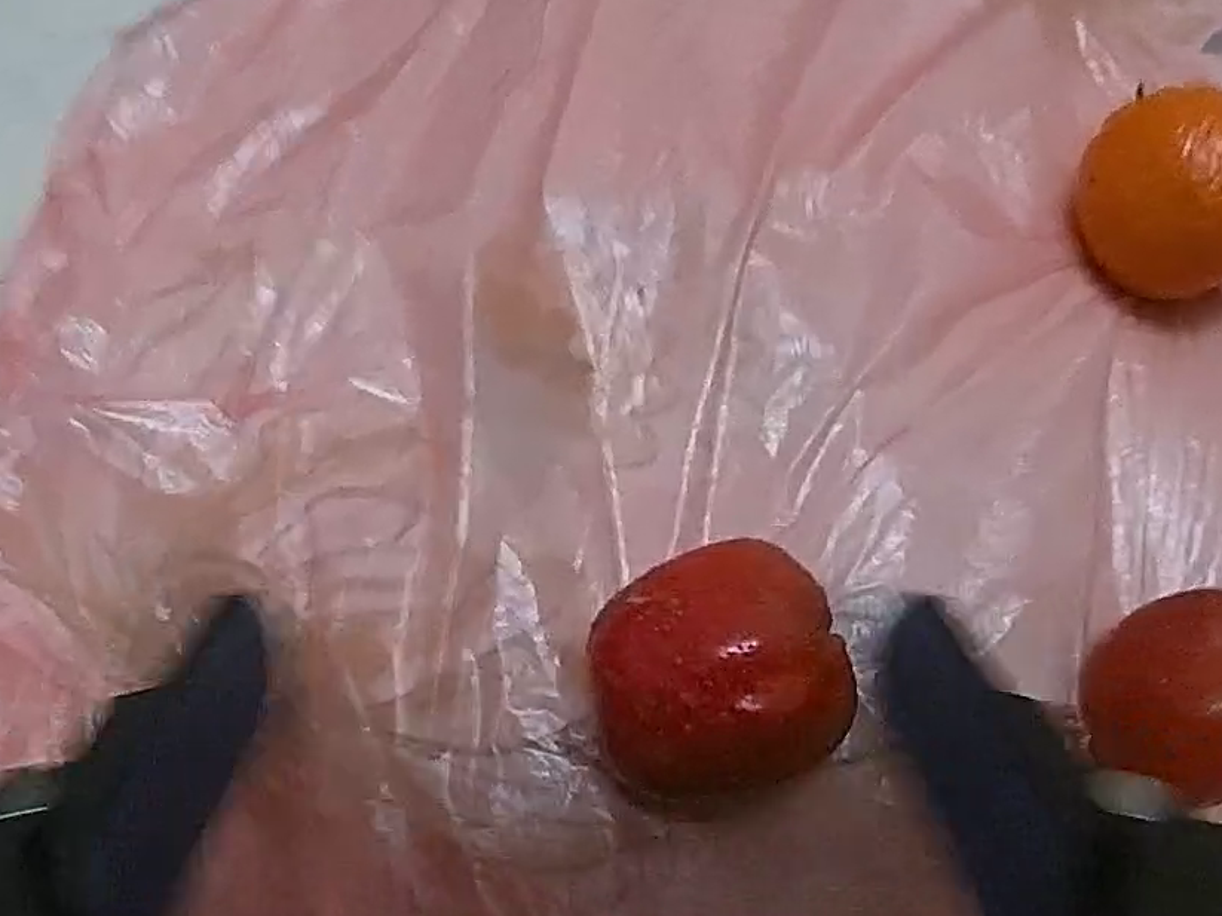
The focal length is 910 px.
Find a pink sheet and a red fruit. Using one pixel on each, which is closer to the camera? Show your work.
Pink sheet: at (566, 195), depth ≈ 16.5 cm
Red fruit: at (717, 664), depth ≈ 10.2 cm
Comparison: 10.2 < 16.5
Answer: red fruit
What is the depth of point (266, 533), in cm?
13.7
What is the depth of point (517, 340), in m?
0.150
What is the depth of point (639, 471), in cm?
13.6
